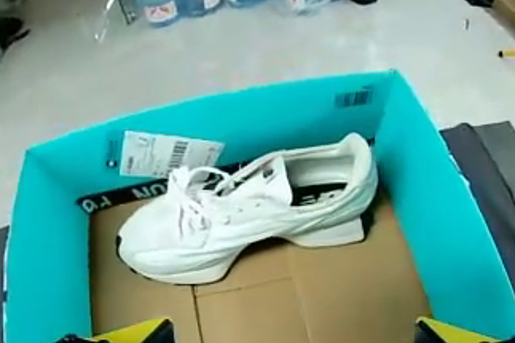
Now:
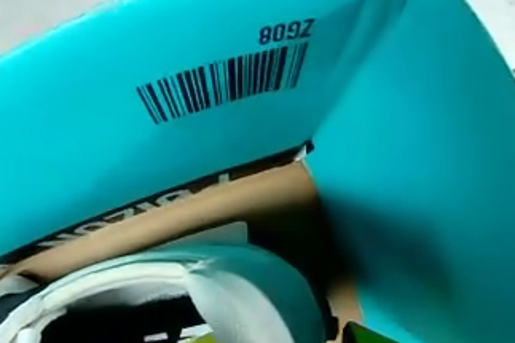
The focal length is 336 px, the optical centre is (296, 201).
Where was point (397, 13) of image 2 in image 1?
[392, 84]
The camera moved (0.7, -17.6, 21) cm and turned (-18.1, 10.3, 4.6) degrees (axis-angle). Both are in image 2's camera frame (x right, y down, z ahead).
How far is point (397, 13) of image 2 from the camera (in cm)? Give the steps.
Same point in image 1: (392, 84)
Lens distortion: too large to triangulate
Depth ≈ 6.9 cm
